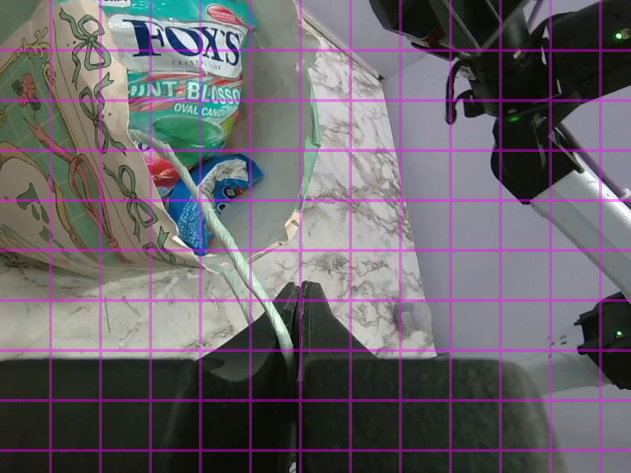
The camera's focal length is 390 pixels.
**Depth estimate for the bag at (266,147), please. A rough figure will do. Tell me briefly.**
Roughly 27 cm from the viewpoint.

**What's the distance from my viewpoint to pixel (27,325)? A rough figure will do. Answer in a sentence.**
I'd estimate 30 cm.

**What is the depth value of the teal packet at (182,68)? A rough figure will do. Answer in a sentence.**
Its depth is about 21 cm.

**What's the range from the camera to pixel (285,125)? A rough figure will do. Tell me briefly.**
Depth: 26 cm.

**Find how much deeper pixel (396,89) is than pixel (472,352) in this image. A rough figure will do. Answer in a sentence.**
Pixel (396,89) is farther by 19 cm.

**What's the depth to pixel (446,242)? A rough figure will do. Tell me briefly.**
Maybe 91 cm.

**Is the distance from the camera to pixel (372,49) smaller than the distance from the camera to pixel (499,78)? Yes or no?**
No.

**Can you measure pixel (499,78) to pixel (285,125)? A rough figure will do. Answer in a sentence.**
It comes to 20 cm.

